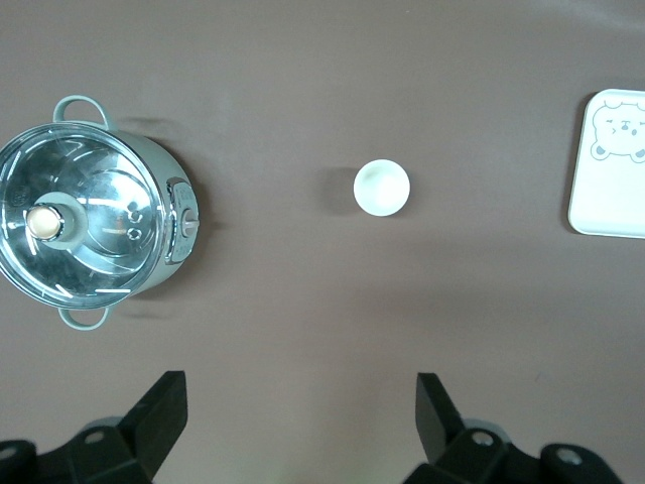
Operator: what depth is point (546,61) at
Round it. Reply in plain English.
Robot: 59 cm from the camera.
Operator: Which sits further from the lens, point (238,272) or point (24,447)? Reply in plain English.
Robot: That's point (238,272).
Operator: how far away is point (362,308) from point (238,272)
Round it. Reply in plain English.
Robot: 21 cm
Operator: How far into the scene is point (314,140), counting from the camera? Round it. Reply in plain English.
Robot: Its depth is about 61 cm.
Operator: Is the gap between the camera and point (362,308) smaller than 50 cm? Write 1 for yes and 0 for no.
Robot: 0
Operator: How far would I have to move to get from point (462,140) to point (546,61) in a straight line? Round it. Reply in plain English.
Robot: That's roughly 17 cm.
